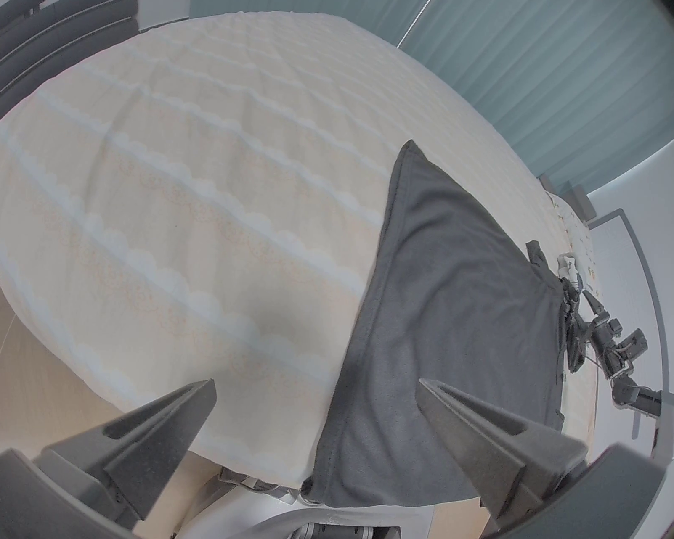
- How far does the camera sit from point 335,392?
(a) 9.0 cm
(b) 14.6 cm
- b
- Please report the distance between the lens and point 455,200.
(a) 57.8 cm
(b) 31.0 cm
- b
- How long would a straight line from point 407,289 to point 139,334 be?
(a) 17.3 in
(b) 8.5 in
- b
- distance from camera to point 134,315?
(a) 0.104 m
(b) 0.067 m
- a
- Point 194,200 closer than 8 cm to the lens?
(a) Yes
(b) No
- b
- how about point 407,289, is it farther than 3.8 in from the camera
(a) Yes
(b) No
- a
